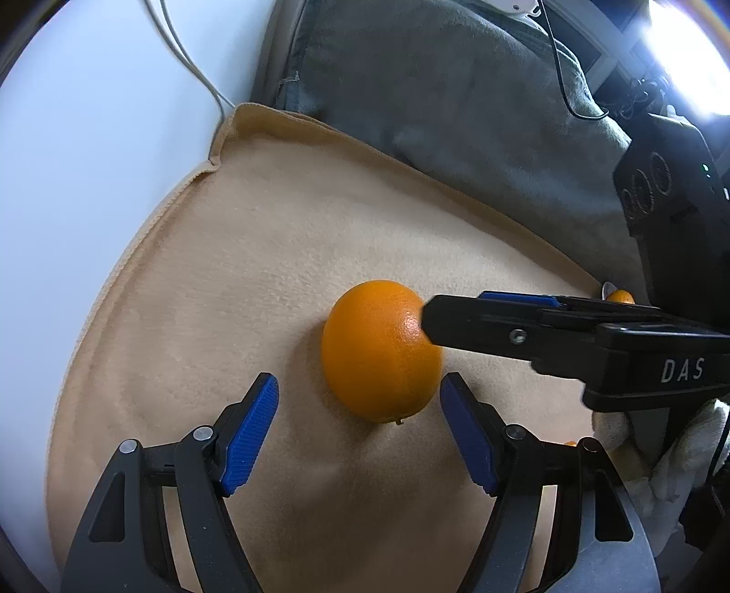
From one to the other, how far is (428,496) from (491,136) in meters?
0.291

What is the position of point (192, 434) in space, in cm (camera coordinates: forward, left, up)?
(6.9, 5.2, -4.0)

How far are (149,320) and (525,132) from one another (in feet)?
1.078

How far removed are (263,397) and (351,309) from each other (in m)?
0.058

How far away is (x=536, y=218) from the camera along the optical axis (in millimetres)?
256

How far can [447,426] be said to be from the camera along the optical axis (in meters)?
0.171

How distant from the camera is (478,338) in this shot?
86 mm

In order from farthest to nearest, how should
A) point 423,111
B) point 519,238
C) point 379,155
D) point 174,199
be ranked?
point 519,238, point 379,155, point 423,111, point 174,199

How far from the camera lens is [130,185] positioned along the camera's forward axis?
11.5cm

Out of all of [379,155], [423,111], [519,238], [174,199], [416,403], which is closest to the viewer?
[416,403]

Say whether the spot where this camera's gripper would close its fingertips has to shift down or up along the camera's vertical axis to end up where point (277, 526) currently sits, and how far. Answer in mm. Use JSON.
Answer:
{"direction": "down", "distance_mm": 85}

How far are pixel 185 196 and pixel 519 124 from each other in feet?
0.952

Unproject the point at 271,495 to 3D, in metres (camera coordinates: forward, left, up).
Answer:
(0.120, 0.047, -0.102)

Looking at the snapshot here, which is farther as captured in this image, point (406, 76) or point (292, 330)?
point (406, 76)

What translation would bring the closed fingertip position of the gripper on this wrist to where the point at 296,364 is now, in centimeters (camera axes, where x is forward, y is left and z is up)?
(2.7, 3.6, 0.0)

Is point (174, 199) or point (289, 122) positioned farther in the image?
point (289, 122)

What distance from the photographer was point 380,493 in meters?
0.138

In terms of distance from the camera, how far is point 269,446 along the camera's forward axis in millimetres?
132

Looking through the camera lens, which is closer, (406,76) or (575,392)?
(406,76)

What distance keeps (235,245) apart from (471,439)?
0.175m

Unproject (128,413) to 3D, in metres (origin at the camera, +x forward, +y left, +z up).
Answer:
(0.108, 0.128, -0.061)

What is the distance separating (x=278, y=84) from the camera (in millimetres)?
194

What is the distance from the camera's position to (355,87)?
204 millimetres

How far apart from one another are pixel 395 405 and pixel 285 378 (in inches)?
2.58

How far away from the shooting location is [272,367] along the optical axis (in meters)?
0.152

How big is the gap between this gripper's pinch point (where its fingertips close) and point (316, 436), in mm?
48

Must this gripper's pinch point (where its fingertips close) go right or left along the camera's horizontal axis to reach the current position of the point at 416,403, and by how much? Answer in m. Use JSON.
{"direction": "right", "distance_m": 0.027}
